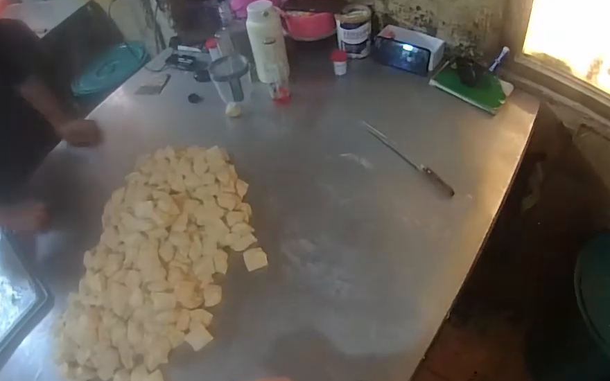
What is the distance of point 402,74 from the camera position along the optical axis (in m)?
1.17

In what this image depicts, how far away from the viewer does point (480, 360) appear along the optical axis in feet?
4.16

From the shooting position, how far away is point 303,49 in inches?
47.73

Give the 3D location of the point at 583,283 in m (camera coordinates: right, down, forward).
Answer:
(0.850, 0.237, 1.073)

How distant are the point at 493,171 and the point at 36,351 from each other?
43.49 inches

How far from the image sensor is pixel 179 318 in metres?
0.74

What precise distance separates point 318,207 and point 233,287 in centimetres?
24.4

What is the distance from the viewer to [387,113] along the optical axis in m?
1.07

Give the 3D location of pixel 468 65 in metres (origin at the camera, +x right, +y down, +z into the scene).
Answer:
(0.456, -0.368, 1.113)

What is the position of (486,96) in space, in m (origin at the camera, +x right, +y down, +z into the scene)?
(0.485, -0.273, 1.067)

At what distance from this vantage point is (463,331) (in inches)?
51.46

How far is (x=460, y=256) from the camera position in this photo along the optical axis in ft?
2.59

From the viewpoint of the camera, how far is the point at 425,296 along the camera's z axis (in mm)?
748

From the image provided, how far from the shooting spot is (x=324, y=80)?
1166 millimetres

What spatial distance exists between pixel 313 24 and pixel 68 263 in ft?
3.00
